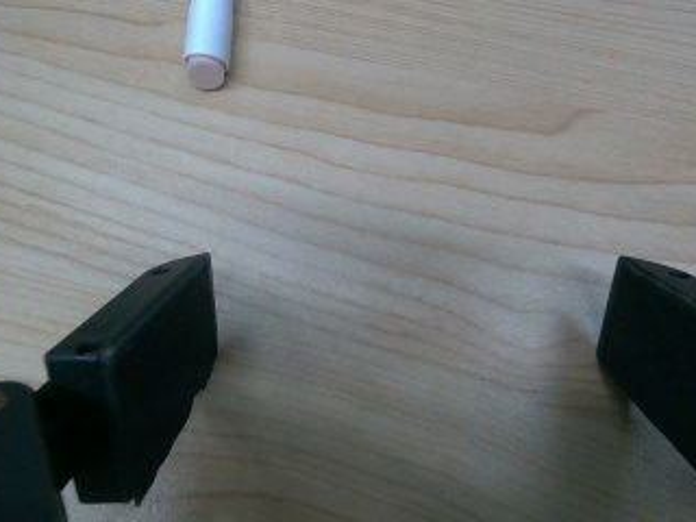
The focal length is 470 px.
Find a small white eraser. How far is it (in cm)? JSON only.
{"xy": [209, 33], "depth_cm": 13.2}
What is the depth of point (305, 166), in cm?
12.4
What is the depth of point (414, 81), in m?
0.139
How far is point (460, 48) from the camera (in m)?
0.145
